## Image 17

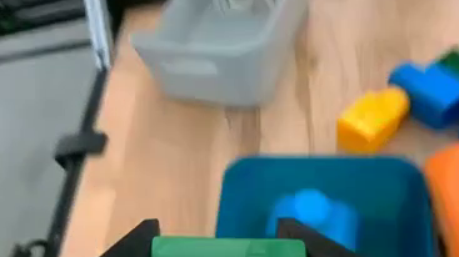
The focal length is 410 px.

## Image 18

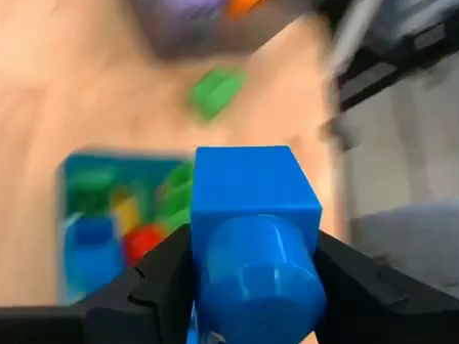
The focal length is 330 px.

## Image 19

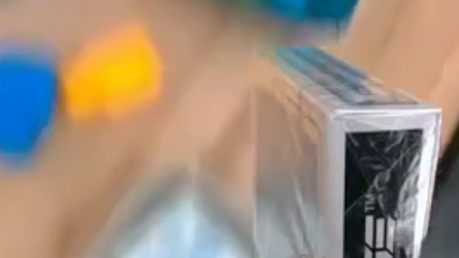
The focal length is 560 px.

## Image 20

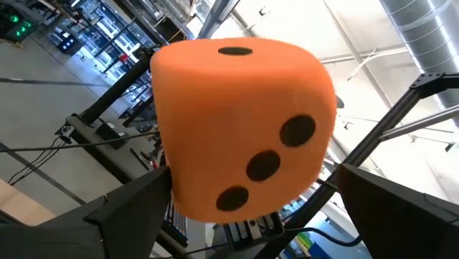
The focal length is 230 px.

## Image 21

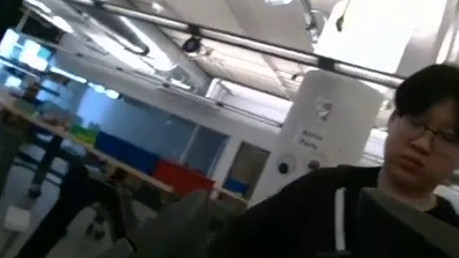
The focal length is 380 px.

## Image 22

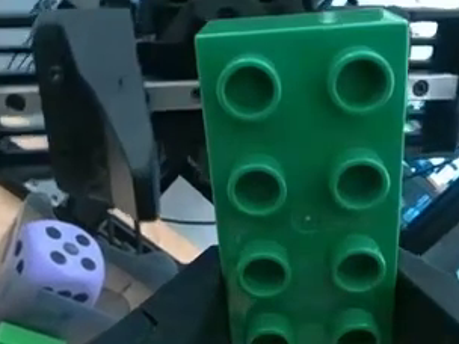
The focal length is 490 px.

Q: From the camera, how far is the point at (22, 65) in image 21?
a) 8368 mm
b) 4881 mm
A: b)
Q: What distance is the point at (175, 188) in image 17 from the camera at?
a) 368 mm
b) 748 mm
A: a)
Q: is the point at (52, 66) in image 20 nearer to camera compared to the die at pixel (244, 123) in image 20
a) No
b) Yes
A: a)
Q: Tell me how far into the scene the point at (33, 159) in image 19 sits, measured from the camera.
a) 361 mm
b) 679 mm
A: a)
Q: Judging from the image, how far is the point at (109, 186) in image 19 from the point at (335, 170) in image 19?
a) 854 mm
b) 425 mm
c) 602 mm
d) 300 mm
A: d)
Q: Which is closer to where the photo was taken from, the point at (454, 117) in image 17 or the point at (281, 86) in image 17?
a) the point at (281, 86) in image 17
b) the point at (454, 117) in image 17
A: b)
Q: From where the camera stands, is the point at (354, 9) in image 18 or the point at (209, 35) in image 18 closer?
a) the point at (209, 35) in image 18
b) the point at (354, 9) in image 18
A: a)
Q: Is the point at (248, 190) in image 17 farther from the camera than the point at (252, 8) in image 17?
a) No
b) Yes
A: a)
